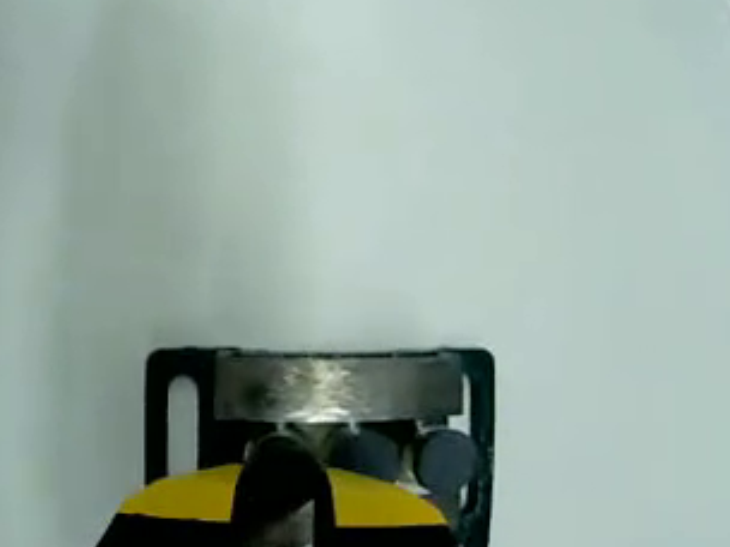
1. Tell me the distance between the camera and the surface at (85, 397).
0.173 metres
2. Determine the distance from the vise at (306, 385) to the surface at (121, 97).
0.149 metres
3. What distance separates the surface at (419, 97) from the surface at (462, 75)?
0.028 metres
